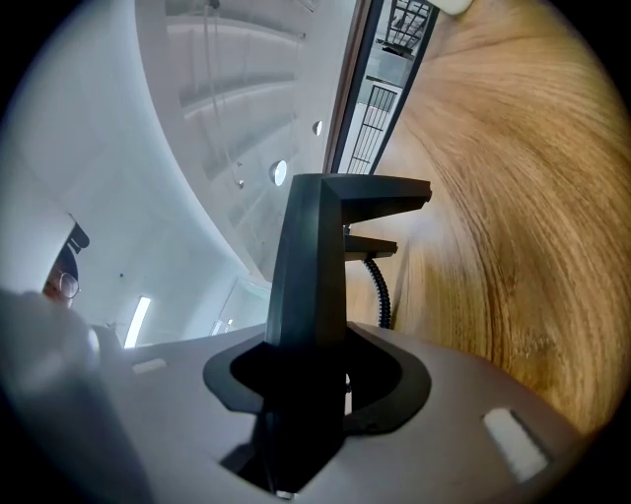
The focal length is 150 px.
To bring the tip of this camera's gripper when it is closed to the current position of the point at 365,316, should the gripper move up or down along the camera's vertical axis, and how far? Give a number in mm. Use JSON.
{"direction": "down", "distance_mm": 69}

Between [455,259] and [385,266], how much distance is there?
140mm

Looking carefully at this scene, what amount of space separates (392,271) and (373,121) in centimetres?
530.2

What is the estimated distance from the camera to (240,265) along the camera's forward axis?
284.4cm

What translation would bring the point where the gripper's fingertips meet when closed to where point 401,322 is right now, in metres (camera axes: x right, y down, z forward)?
(0.105, 0.028, 0.043)

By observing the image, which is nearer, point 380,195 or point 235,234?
point 380,195

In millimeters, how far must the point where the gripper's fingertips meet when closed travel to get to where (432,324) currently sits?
110

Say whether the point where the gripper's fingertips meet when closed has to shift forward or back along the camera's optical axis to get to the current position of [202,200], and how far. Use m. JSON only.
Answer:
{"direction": "forward", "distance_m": 1.131}

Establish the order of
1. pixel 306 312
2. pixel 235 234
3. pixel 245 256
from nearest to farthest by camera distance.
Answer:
1. pixel 306 312
2. pixel 235 234
3. pixel 245 256

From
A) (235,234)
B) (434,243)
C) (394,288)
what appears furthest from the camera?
(235,234)

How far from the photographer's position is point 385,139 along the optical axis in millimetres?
490

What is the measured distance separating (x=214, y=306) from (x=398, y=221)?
129.84 inches

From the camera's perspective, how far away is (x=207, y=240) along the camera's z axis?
2.462 m

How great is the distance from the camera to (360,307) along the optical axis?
12.04 inches

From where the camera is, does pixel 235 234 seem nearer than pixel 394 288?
No

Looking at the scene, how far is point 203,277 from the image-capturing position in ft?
8.438

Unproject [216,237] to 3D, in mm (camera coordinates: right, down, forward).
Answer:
(-1602, -240, 2100)

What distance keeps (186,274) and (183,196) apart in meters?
1.946

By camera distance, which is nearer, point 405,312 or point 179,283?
point 405,312

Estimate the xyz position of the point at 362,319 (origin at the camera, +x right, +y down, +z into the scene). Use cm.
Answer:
(8.9, 13.2, 27.3)

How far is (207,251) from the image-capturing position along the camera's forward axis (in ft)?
9.000

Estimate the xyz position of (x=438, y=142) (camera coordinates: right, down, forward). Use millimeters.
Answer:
(178, -163, 152)

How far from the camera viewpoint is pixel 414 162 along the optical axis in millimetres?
225

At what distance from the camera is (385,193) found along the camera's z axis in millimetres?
117

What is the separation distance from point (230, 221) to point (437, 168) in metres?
2.181

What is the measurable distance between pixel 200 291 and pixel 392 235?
3397 mm

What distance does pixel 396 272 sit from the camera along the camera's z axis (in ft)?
0.666
